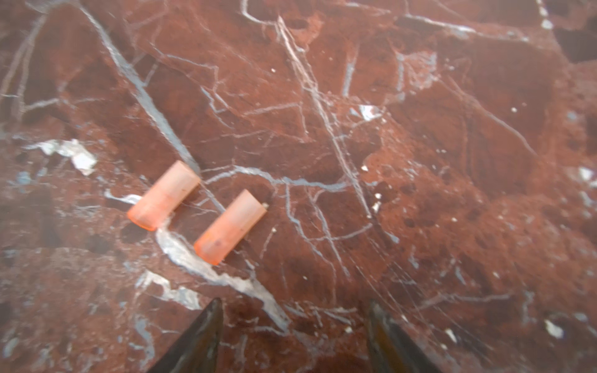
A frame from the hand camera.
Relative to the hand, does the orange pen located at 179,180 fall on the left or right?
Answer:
left
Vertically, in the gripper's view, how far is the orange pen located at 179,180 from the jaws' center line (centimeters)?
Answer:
up 4 centimeters
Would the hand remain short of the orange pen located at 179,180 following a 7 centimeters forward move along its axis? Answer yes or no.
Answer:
no
